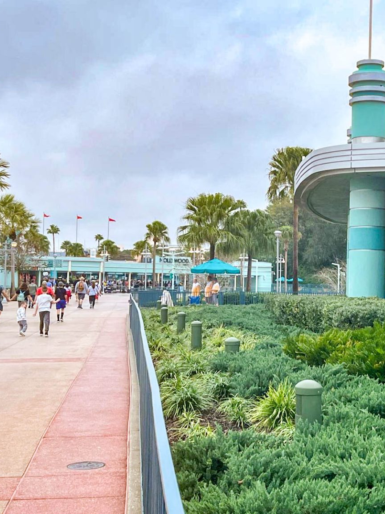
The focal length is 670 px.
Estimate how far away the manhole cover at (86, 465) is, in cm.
663.7
